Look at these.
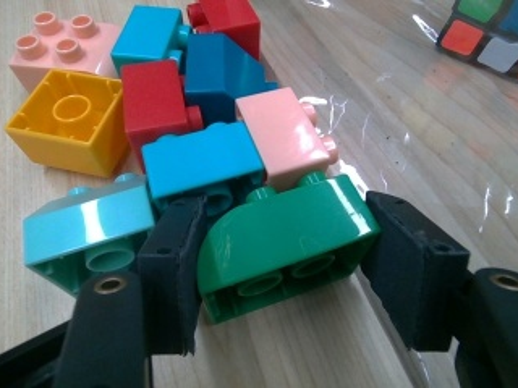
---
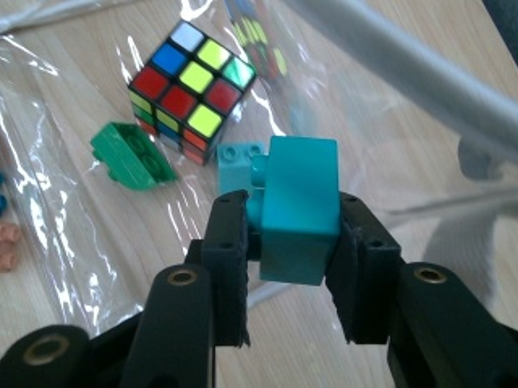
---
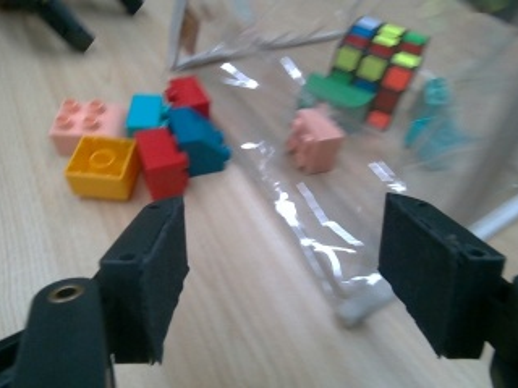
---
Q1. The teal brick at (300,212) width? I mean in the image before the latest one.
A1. 2.0 cm

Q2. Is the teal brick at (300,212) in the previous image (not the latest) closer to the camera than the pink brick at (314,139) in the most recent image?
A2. Yes

